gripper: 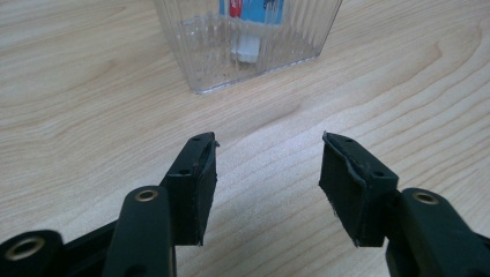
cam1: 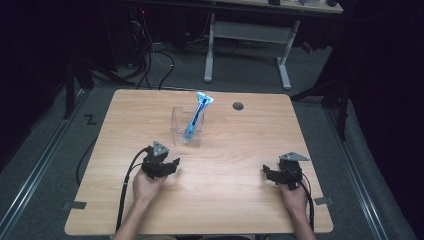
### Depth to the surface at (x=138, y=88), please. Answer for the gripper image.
16.2 cm

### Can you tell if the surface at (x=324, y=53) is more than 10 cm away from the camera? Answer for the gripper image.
yes

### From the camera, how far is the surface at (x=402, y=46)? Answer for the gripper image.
19.3 cm

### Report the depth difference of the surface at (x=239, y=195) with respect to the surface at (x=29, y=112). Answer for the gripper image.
-2.1 cm

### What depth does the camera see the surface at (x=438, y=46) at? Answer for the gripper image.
19.3 cm

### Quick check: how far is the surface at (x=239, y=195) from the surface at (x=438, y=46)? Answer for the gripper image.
19.4 cm

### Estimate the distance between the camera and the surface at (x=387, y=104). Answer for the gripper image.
16.2 cm

